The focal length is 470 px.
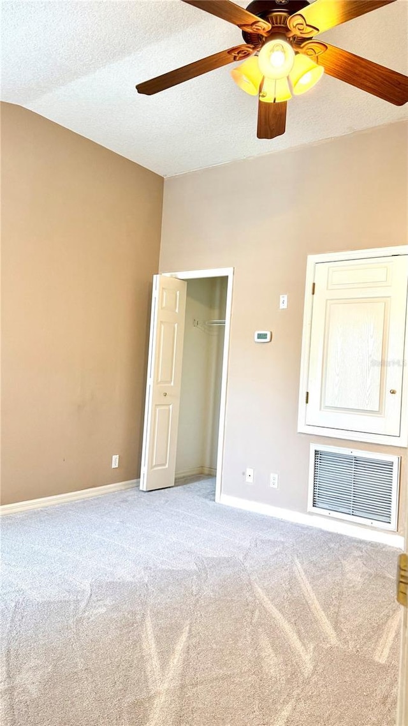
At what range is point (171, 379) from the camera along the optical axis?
15.5 ft

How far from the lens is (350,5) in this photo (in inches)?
70.7

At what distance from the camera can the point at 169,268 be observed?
4.83 metres

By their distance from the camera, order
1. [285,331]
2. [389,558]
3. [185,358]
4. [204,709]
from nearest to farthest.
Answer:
[204,709] < [389,558] < [285,331] < [185,358]

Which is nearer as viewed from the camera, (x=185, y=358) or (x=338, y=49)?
(x=338, y=49)

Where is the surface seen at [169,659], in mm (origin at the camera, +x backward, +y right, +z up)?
(-1871, -137, -1188)

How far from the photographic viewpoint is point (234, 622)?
218 cm

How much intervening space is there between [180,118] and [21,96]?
1166mm

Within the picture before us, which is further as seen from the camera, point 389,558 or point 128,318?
point 128,318

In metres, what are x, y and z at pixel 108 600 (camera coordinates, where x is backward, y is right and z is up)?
(-2.33, -0.48, -1.18)

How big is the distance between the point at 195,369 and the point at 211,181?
2074 millimetres

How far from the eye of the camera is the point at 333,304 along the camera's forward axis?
371 cm

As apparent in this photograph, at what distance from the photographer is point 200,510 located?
4.00 metres

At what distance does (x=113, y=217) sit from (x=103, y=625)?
3.42 m

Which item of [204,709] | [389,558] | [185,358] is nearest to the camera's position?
[204,709]

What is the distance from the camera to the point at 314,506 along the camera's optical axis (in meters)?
3.73

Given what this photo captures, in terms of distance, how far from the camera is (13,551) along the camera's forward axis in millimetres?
2873

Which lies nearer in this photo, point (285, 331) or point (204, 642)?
point (204, 642)

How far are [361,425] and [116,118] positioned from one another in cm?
305

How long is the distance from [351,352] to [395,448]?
2.55 ft

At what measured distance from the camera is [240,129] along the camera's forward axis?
3750 millimetres

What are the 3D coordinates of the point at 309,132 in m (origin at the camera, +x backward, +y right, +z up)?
(-3.72, 0.84, 1.83)

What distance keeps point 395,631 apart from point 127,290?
3.48 meters
